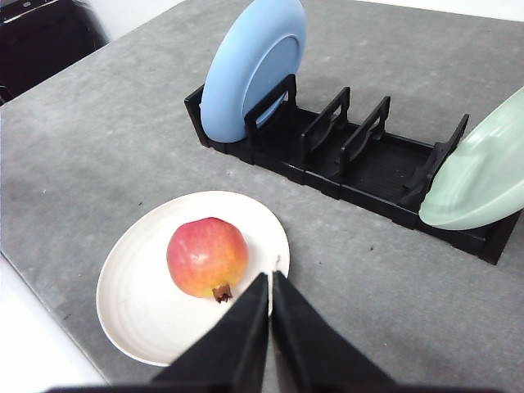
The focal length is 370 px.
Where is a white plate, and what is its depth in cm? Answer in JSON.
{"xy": [151, 321], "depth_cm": 37.0}
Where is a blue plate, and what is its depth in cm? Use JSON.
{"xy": [260, 51], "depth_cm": 39.9}
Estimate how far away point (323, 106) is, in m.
0.567
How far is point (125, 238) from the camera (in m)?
0.426
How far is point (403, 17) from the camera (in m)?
0.709
